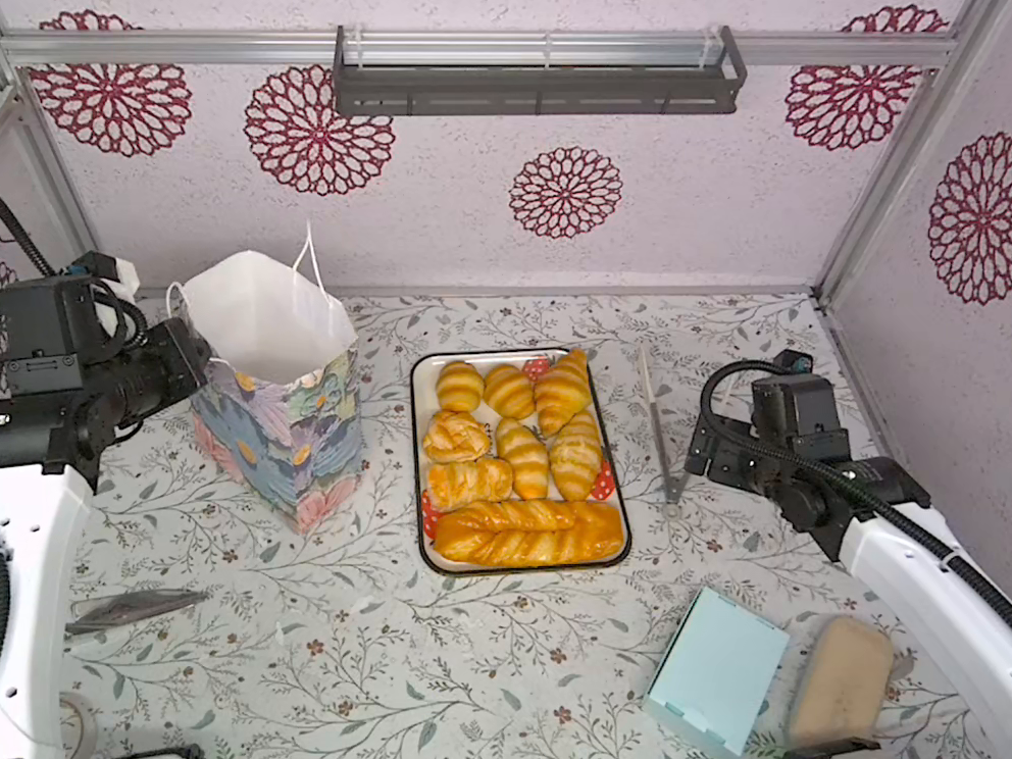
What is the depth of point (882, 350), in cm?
117.2
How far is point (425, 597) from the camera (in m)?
0.918
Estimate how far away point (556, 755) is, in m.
0.808
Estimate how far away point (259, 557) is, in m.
0.949
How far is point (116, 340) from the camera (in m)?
0.622
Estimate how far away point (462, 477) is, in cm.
97.2
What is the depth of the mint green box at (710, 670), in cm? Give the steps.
Endpoints: (680, 734), (740, 606)
Real span: about 15.9 cm
Span in the image = sqrt((740 - 680)^2 + (734 - 606)^2) = 141 px
Focal length: about 760 px
Distance = focal length * real span / span in the image = 760 * 15.9 / 141 = 85.7 cm
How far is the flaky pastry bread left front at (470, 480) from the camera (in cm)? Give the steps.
Endpoints: (424, 488), (515, 473)
Real span: about 11.6 cm
Span in the image = sqrt((515 - 424)^2 + (488 - 473)^2) = 92 px
Distance = focal length * real span / span in the image = 760 * 11.6 / 92 = 95.8 cm
